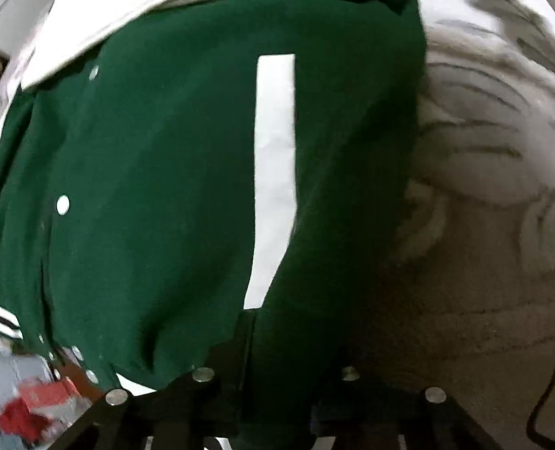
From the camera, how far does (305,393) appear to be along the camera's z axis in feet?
0.258

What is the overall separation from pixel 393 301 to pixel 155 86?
17.7 cm

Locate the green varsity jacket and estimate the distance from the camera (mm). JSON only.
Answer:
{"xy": [159, 171], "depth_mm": 137}

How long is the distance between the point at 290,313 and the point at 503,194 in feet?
0.403

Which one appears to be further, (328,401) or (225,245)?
(225,245)

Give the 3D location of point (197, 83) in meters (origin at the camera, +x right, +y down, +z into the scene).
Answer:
(-0.042, -0.077, 0.135)

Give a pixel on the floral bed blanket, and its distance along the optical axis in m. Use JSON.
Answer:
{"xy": [511, 218], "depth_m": 0.110}

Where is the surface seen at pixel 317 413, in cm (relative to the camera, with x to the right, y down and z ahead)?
(1.1, 5.1, 6.4)

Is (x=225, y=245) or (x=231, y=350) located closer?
(x=231, y=350)

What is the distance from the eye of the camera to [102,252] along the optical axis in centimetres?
14.5

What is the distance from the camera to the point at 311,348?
8.5 cm

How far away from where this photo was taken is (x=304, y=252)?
9.5 cm

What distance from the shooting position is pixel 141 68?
149 mm

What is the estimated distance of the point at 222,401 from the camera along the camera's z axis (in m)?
0.066

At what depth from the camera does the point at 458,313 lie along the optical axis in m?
0.113

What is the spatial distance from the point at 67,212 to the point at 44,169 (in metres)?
0.085

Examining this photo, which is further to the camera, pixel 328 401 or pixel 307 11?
pixel 307 11

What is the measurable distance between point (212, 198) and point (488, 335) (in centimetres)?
15.2

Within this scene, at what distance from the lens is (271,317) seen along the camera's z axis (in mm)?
91
